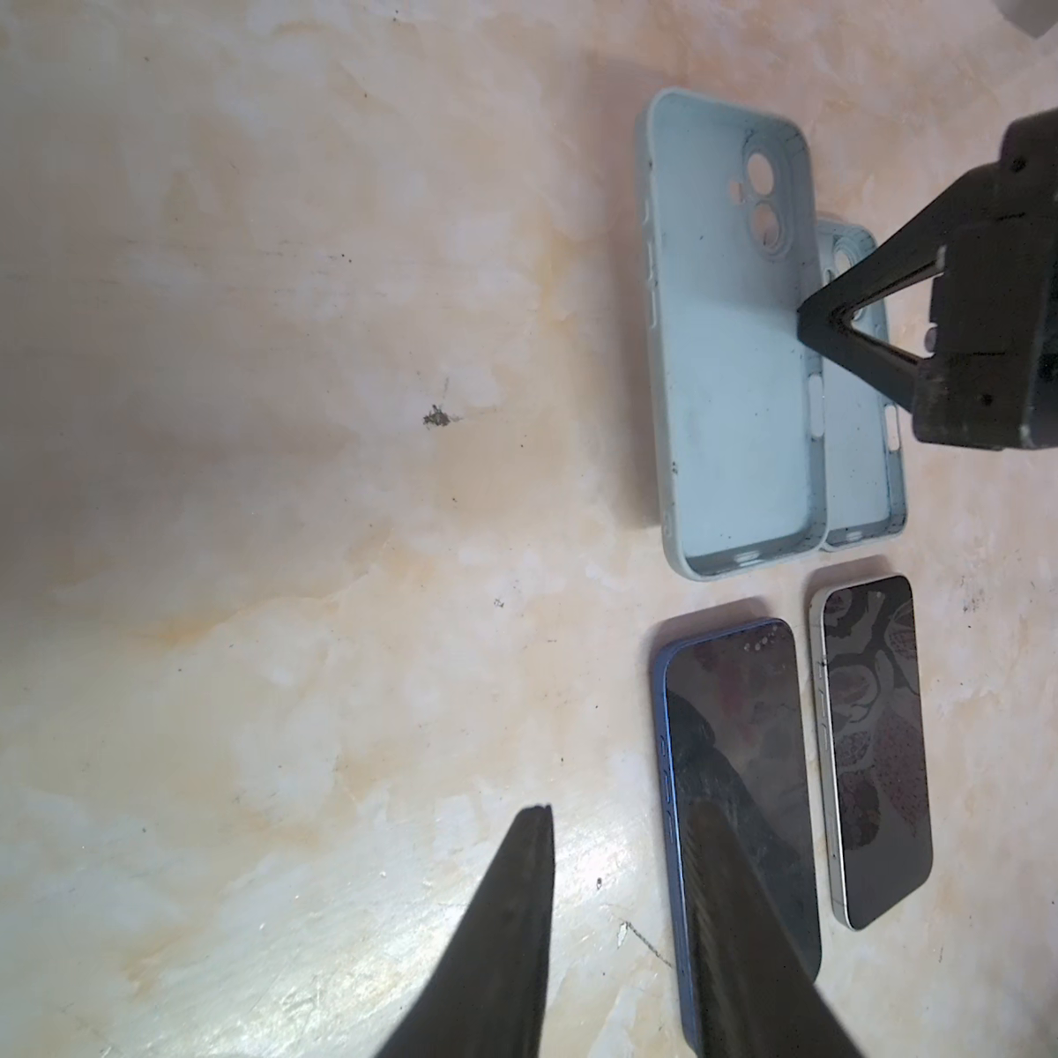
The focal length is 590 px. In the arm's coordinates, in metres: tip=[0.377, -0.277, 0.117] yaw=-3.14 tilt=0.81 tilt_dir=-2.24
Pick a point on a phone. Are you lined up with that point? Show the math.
Phone: pixel (862, 626)
Where the gripper would land if it went straight down: (428, 724)
Offset right in the picture ≈ 0.205 m
Offset up in the picture ≈ 0.022 m
Picture right, in the arm's axes = (cos(yaw), sin(yaw)) = (cos(-3.14), sin(-3.14)) = (-1.000, -0.002)
Picture up, in the arm's axes = (-sin(yaw), cos(yaw)) = (0.002, -1.000)
Move = offset right * picture right + offset up * picture up = 0.205 * (-1.000, -0.002) + 0.022 * (0.002, -1.000) = (-0.205, -0.022) m
Goal = tip + move = (0.377, -0.277) + (-0.205, -0.022) = (0.172, -0.299) m
Distance to move = sqrt((-0.205)^2 + (-0.022)^2) = 0.206 m
Lined up (within 0.02 m)? 0.206 >= 0.02, so no
